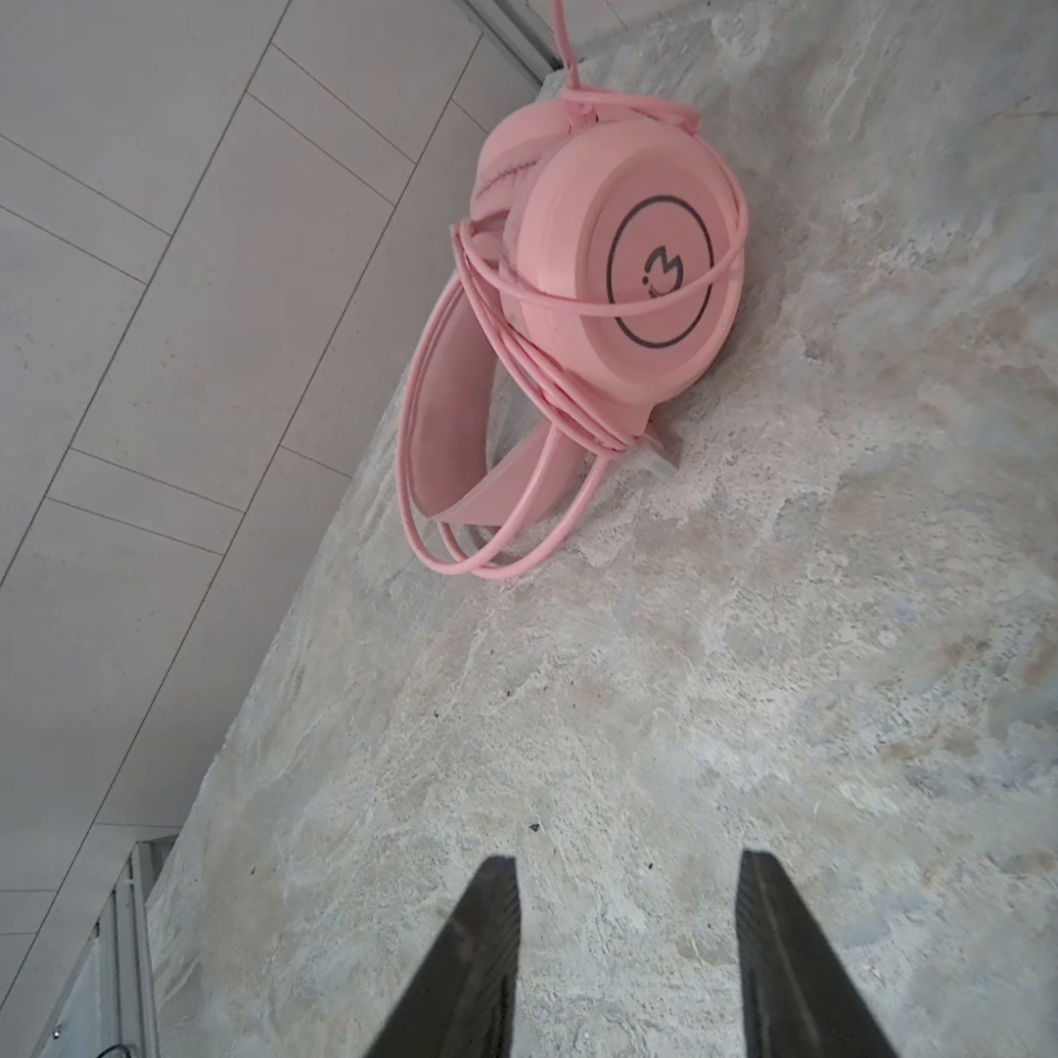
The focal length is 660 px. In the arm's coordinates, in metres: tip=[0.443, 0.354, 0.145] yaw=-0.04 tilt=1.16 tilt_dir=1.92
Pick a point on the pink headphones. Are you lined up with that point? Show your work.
Pink headphones: pixel (614, 290)
Spot straight below the gripper: (923, 915)
Error right in the image: about -0.040 m
Error up in the image: about 0.186 m
Image right, in the arm's axes = (cos(yaw), sin(yaw)) = (cos(-0.04), sin(-0.04)) = (0.999, -0.040)
Image up, in the arm's axes = (-sin(yaw), cos(yaw)) = (0.040, 0.999)
Move = error right * image right + error up * image up = -0.040 * (0.999, -0.040) + 0.186 * (0.040, 0.999) = (-0.033, 0.187) m
New position = tip + move = (0.443, 0.354) + (-0.033, 0.187) = (0.410, 0.541) m
Distance to move = sqrt((-0.033)^2 + 0.187^2) = 0.190 m
Lined up (within 0.02 m)? 0.190 >= 0.02, so no
